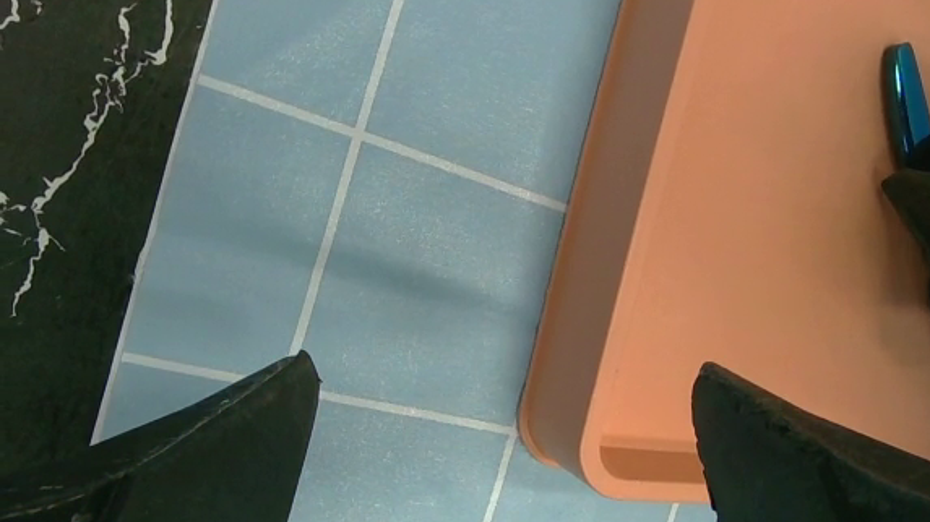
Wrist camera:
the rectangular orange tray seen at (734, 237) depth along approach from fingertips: 8 centimeters
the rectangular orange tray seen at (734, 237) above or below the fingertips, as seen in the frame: Above
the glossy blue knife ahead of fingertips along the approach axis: 13 centimeters
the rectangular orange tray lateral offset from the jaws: Right 8 centimeters
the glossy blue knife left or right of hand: Right
